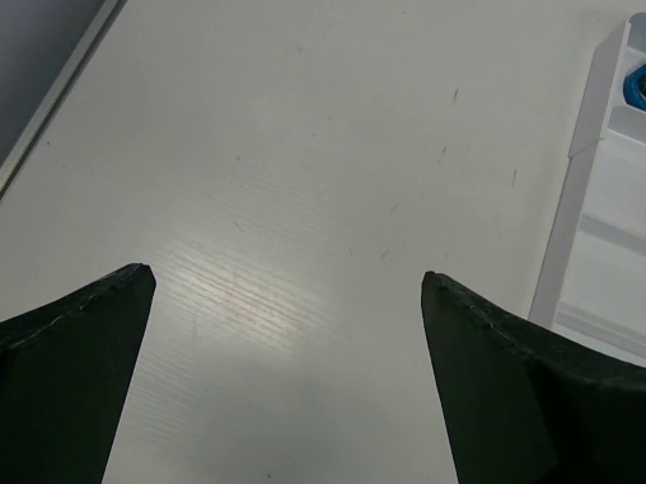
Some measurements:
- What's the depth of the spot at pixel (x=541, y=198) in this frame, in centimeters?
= 42.4
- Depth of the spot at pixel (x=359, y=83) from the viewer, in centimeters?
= 42.7
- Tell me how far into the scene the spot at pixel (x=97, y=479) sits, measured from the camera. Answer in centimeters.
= 11.5
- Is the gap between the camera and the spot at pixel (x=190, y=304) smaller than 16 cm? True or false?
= False.
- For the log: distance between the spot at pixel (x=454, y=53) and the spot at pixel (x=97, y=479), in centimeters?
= 43.3
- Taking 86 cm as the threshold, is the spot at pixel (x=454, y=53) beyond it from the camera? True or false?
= False.
